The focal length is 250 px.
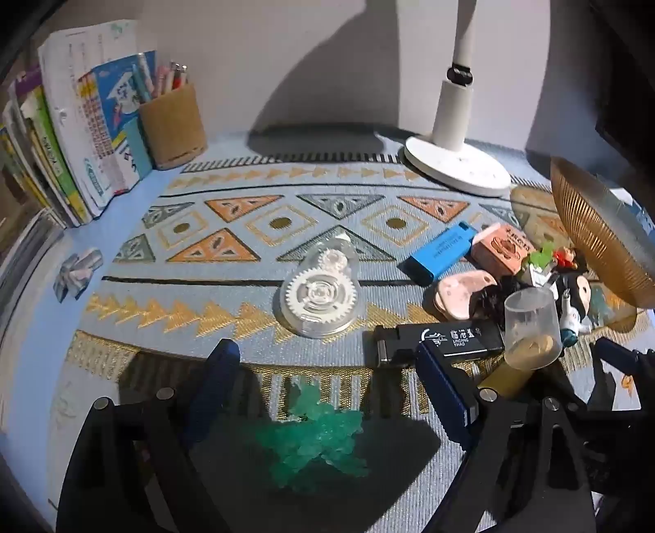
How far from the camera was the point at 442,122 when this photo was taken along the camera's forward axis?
0.271m

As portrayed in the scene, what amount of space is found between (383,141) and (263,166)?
0.602 ft

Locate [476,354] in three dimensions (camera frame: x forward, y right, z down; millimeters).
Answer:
(121, 87, 46)

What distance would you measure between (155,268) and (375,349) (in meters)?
0.181

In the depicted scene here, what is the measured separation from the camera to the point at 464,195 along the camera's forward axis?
0.797 ft

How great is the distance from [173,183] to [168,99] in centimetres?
12.7

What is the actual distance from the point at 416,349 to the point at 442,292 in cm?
5.1

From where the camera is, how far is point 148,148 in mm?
294

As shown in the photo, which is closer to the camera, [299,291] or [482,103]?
[299,291]

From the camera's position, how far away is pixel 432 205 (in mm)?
227

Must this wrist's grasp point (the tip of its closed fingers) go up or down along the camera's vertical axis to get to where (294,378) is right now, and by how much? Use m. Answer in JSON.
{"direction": "down", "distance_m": 0.021}

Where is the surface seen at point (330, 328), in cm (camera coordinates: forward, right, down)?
(13.9, 0.3, 3.0)

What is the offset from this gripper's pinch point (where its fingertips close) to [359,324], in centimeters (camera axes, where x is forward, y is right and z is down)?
(1.6, 2.1, -0.4)

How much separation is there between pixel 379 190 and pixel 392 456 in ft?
0.751

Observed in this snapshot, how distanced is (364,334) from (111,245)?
0.882ft

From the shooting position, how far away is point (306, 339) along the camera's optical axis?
14.1 centimetres

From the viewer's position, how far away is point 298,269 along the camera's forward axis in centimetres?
17.5

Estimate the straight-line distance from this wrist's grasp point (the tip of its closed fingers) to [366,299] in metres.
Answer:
0.043

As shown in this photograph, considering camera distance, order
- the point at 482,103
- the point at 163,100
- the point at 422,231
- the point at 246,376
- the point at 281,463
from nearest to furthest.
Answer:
the point at 281,463 < the point at 246,376 < the point at 422,231 < the point at 163,100 < the point at 482,103

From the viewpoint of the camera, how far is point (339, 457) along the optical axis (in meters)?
0.086

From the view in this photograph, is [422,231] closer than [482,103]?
Yes

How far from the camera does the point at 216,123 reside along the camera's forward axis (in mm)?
339

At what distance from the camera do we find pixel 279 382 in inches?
4.88

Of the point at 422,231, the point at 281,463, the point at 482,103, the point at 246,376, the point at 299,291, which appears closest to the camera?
the point at 281,463

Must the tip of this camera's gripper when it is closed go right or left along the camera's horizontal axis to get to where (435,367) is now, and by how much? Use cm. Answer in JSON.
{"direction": "right", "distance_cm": 4.5}

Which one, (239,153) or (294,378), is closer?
(294,378)

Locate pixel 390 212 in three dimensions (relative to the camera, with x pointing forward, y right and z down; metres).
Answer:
(0.218, 0.059, -0.055)
